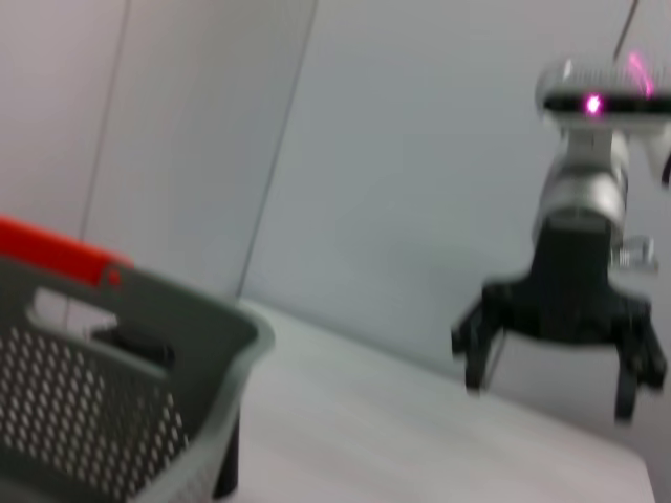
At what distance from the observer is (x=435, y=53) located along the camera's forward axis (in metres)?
0.825

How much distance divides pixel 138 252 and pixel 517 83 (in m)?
0.498

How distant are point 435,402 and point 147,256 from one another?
1.250ft

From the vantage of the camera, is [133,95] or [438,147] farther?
[438,147]

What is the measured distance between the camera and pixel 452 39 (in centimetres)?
81.7

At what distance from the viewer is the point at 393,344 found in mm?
900

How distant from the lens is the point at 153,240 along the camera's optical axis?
2.274ft

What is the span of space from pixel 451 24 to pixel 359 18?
122 millimetres

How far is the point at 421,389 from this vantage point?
0.804 meters

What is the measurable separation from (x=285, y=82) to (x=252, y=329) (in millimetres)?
575

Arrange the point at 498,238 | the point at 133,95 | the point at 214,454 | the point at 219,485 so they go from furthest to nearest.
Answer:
the point at 498,238
the point at 133,95
the point at 219,485
the point at 214,454

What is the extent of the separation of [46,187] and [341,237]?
1.493ft

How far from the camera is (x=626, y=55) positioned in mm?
763

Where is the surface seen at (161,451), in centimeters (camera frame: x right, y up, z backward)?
(-10.6, -12.4, -40.9)

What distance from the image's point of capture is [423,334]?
88.5 cm

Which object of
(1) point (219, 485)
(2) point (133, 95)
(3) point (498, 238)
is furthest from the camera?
(3) point (498, 238)

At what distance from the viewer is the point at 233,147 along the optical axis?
31.22 inches

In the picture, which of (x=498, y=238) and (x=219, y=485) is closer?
(x=219, y=485)

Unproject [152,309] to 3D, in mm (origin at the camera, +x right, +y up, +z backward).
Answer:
(-110, -34, -402)

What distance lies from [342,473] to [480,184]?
0.424 meters

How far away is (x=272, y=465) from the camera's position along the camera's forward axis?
0.562 m

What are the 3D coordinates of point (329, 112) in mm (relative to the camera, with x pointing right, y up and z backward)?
(2, 197, -878)

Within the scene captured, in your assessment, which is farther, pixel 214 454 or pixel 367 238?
pixel 367 238
